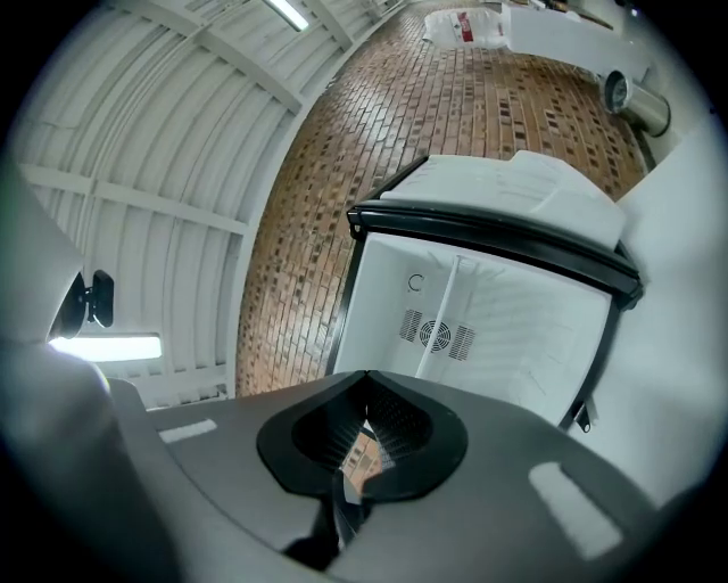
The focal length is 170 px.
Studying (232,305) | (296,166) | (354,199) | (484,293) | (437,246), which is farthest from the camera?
(232,305)

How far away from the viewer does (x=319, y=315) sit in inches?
32.60

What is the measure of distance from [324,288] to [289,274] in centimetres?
29.8

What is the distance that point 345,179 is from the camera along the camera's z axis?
823 mm

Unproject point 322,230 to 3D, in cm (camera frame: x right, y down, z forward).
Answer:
(-22.7, -29.9, 86.2)

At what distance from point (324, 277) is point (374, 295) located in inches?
20.35

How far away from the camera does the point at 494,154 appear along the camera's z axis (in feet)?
1.582

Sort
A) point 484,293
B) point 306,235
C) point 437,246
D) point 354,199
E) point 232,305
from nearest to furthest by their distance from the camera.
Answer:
point 437,246
point 484,293
point 354,199
point 306,235
point 232,305

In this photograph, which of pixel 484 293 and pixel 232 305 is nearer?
pixel 484 293

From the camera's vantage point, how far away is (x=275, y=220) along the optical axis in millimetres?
1099

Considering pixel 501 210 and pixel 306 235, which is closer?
pixel 501 210

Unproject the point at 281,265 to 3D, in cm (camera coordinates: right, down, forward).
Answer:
(-52.7, -13.6, 100.9)

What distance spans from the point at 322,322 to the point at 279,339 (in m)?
0.393

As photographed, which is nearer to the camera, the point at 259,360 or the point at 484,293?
the point at 484,293

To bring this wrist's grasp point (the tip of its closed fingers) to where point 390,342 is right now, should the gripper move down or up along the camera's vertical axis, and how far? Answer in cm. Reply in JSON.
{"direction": "down", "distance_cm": 10.8}

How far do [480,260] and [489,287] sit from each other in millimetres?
209

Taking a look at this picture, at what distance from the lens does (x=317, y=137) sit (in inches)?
39.32

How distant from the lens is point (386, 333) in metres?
0.471

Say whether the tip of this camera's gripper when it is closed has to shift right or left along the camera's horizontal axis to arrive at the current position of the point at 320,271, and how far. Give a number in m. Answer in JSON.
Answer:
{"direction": "left", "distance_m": 0.222}

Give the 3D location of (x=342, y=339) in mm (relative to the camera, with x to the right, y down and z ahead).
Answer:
(-44, 102, 326)

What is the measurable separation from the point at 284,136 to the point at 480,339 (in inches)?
84.88

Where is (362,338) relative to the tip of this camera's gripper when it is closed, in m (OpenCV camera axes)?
(-0.001, 0.062, 0.270)

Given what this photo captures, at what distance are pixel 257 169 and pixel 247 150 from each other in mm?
221

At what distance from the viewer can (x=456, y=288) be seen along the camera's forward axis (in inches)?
16.02

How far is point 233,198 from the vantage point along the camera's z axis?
4.390 ft

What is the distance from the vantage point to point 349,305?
12.53 inches

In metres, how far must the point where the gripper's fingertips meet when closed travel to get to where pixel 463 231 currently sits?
0.202
